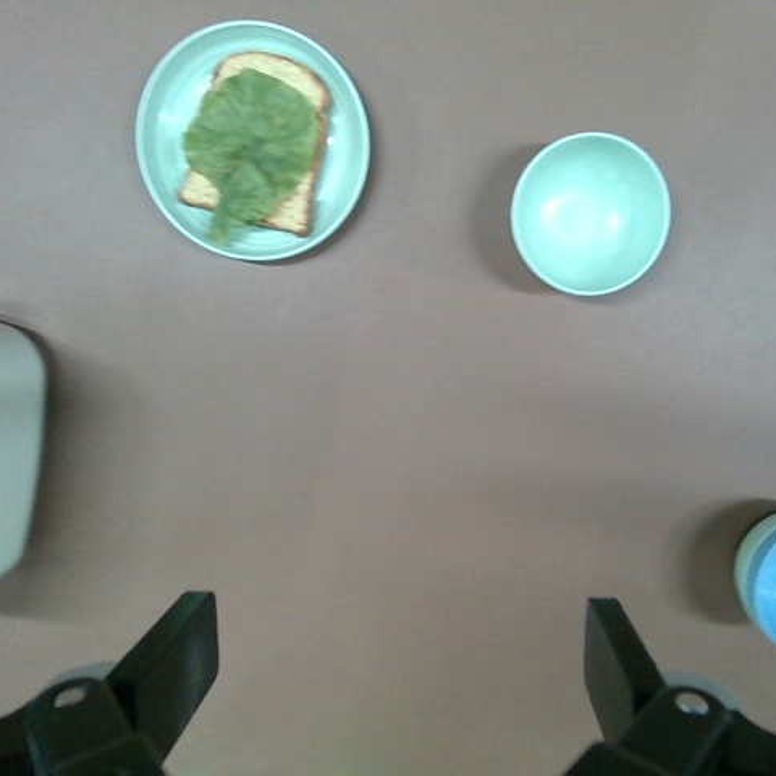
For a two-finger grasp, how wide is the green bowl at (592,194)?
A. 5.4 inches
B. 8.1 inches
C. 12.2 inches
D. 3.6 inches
A.
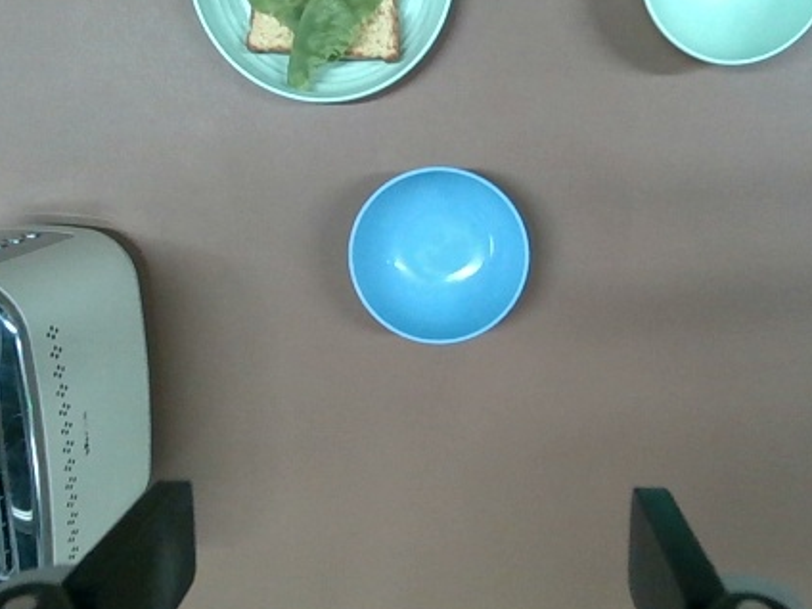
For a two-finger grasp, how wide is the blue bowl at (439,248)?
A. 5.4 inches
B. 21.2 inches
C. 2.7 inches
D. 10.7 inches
A.
